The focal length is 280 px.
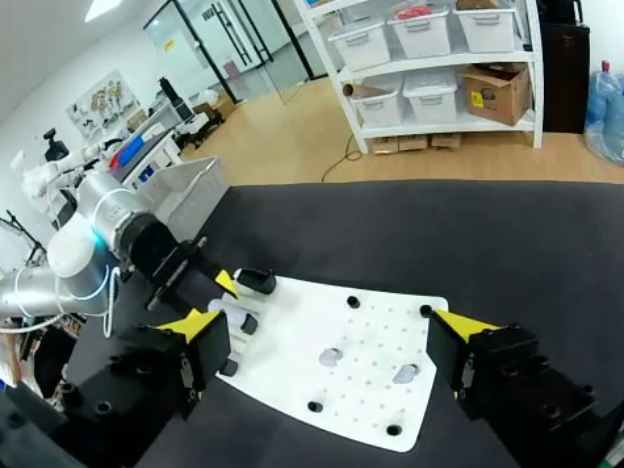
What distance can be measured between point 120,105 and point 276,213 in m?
4.58

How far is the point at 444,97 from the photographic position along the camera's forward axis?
124.0cm

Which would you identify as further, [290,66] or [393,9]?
[290,66]

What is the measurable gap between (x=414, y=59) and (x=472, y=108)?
0.46 m

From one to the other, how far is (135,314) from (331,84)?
3170mm

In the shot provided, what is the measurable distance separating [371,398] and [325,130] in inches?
88.45

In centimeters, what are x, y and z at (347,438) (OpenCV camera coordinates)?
(2.8, 19.4, 20.9)

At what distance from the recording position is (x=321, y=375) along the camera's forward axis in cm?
25.9

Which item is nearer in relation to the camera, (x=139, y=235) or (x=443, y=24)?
(x=139, y=235)

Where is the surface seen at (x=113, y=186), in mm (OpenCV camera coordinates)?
(-308, -67, 344)

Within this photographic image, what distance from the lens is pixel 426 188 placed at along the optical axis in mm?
362

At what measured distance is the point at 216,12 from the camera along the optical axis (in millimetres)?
2883

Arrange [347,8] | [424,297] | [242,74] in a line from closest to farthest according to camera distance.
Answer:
[424,297] < [347,8] < [242,74]

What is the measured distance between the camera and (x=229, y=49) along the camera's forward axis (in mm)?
3411

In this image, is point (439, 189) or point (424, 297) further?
point (439, 189)

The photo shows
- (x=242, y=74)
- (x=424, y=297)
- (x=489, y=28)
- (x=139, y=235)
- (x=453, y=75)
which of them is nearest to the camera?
(x=424, y=297)

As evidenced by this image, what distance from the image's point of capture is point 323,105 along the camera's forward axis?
101.60 inches

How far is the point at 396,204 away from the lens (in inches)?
14.52

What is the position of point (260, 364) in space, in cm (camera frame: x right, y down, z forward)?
(-6.2, 15.2, 29.5)

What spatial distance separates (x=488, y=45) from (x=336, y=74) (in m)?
0.85

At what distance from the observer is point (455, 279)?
0.26 m

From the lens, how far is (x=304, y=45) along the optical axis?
3025mm

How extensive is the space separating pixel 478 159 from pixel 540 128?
44.0 centimetres
